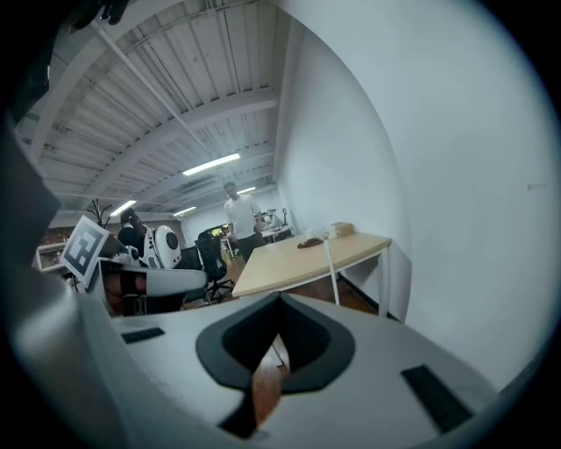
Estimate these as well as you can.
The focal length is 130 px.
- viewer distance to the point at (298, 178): 2.34 m
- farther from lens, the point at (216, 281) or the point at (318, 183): the point at (216, 281)
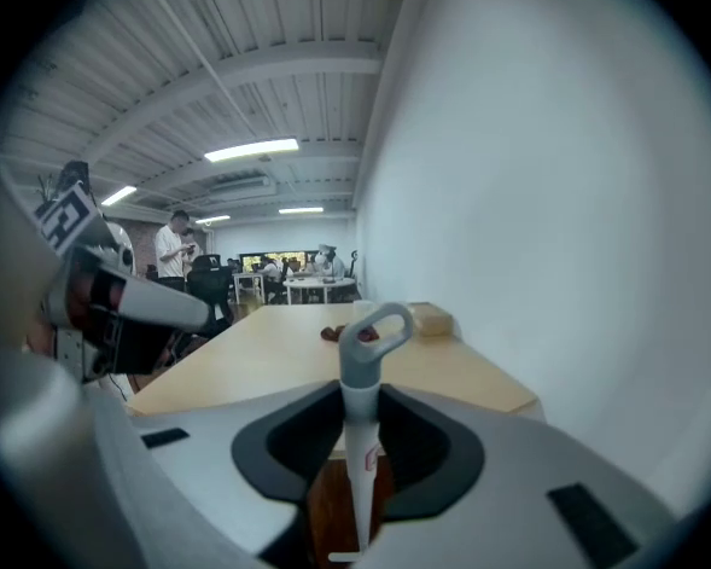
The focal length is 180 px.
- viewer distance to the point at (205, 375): 0.43 m
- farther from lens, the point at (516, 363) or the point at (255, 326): the point at (255, 326)
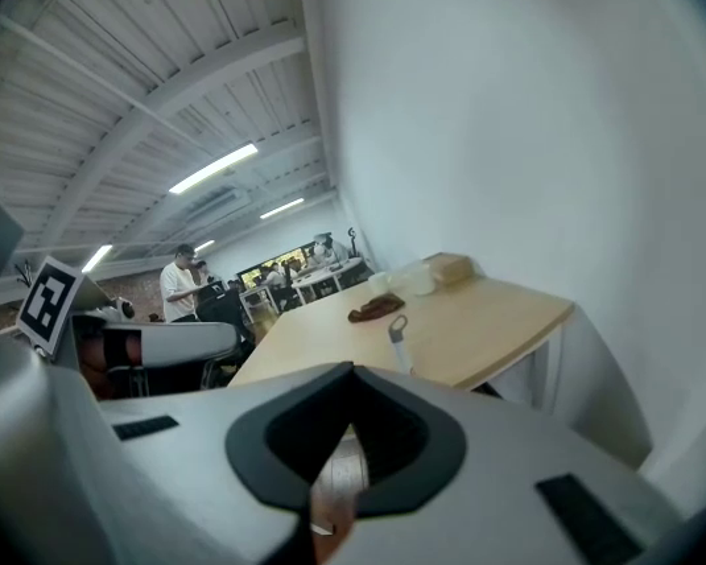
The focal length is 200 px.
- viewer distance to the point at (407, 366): 0.32 m
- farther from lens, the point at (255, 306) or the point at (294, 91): the point at (255, 306)
